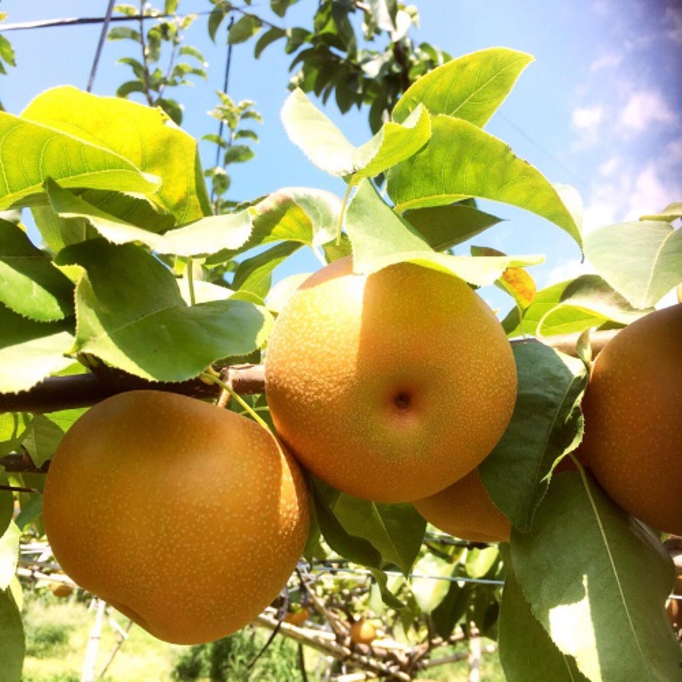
camera range to the leaf stem located at 238,398: 409 mm
the green leaf located at 154,315 depth estimate: 370 mm
the large ripe pear located at 175,514 aperture needed: 90 mm
the large ripe pear located at 175,514 z distance from camera: 365 mm
the leaf stem located at 238,398 real width: 2 mm
